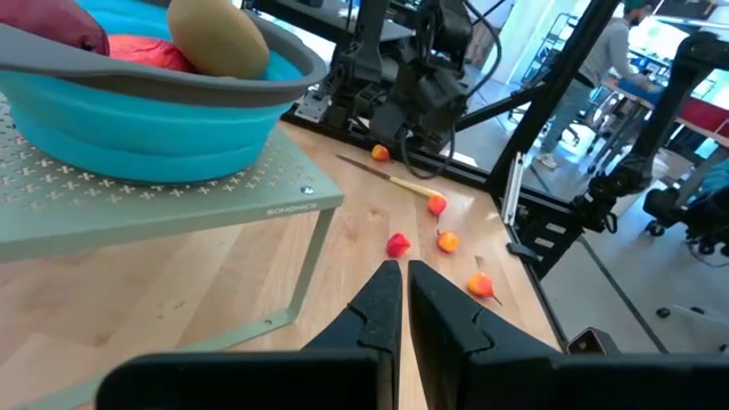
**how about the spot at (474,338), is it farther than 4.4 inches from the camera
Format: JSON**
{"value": false}

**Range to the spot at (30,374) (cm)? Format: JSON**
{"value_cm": 25.5}

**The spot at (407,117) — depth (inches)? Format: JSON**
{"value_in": 24.0}

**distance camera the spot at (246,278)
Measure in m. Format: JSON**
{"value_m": 0.389}

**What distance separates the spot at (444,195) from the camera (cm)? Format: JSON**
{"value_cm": 72.4}

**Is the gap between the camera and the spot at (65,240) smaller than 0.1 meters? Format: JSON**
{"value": false}

